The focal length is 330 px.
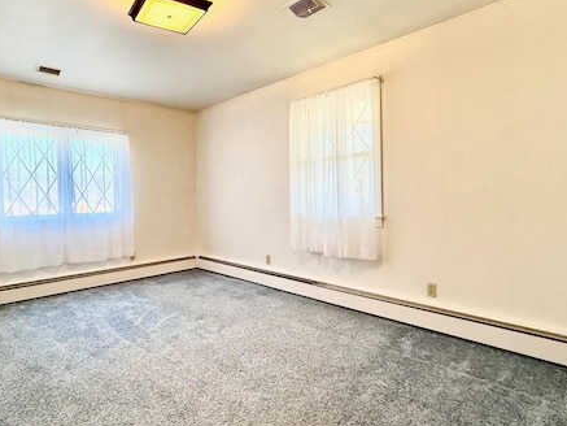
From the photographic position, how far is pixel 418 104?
298 centimetres

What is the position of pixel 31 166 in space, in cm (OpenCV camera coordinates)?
(-296, -54, 371)

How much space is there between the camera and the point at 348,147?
338 centimetres

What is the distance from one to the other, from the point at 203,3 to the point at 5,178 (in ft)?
10.1

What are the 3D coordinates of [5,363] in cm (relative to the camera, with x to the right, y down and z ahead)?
(-197, 106, 227)

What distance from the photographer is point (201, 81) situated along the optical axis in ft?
13.0

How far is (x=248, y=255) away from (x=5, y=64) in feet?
11.4

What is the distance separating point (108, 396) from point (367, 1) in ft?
10.3

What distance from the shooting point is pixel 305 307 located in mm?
3520

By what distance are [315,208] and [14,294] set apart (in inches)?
140

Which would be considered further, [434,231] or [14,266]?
[14,266]

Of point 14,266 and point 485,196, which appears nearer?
point 485,196

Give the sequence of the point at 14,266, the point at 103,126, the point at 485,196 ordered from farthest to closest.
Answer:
1. the point at 103,126
2. the point at 14,266
3. the point at 485,196

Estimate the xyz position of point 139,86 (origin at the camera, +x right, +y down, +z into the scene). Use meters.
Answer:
(-1.83, -1.60, 4.05)

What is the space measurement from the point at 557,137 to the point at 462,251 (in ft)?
3.36

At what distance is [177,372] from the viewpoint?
218 centimetres

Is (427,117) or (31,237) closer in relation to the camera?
(427,117)

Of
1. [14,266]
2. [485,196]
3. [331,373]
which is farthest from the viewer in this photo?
[14,266]

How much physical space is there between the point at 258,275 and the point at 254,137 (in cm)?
187

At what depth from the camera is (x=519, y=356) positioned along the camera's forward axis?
97.9 inches

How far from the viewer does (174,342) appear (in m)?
2.63

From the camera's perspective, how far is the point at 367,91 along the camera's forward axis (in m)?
3.23

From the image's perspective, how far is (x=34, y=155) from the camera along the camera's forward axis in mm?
3742
